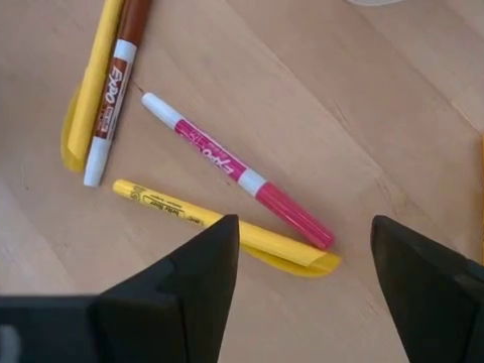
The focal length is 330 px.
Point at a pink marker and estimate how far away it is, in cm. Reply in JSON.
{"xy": [271, 197], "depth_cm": 17.3}
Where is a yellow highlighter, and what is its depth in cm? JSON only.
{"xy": [83, 105], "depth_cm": 19.6}
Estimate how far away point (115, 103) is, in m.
0.195
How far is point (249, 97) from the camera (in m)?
0.185
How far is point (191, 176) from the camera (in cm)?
19.1
